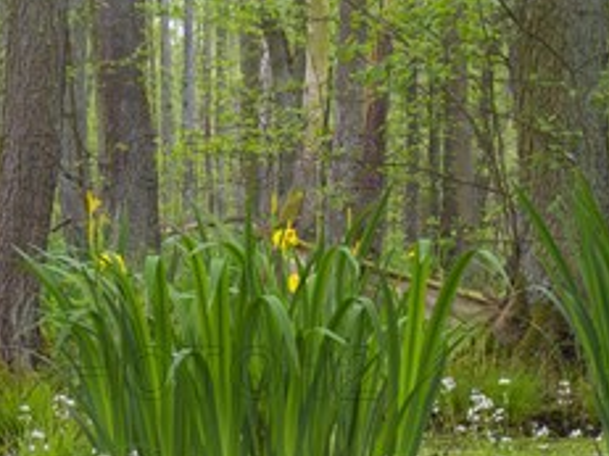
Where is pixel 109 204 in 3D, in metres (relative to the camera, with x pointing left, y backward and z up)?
(1.47, -11.98, 0.18)

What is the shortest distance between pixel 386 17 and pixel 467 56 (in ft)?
2.16

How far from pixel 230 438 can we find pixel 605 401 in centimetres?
113

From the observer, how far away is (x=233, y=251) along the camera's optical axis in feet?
11.1

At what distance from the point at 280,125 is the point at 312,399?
8.86m

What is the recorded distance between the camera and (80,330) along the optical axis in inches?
135

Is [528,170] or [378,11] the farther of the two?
[378,11]

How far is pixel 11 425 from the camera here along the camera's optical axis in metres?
5.19

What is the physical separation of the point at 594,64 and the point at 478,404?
160 centimetres

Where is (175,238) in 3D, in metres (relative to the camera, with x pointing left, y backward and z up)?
(0.31, -3.87, -0.03)

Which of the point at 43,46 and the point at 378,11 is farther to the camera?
the point at 378,11

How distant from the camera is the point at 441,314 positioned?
135 inches

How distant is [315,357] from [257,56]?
66.6 ft

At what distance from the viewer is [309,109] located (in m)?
11.0

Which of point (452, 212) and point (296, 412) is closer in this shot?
point (296, 412)

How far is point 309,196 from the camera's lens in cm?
1042

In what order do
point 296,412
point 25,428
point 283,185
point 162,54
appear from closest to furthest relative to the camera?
point 296,412, point 25,428, point 283,185, point 162,54

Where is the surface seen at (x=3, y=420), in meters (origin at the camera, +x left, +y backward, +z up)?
(0.98, -5.18, -0.63)

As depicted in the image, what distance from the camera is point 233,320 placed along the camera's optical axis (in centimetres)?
326

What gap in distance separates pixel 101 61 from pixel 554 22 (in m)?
5.18

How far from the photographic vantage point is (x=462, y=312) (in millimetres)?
6789

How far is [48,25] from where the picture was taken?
19.5 ft

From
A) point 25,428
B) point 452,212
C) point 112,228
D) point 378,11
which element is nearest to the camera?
point 25,428
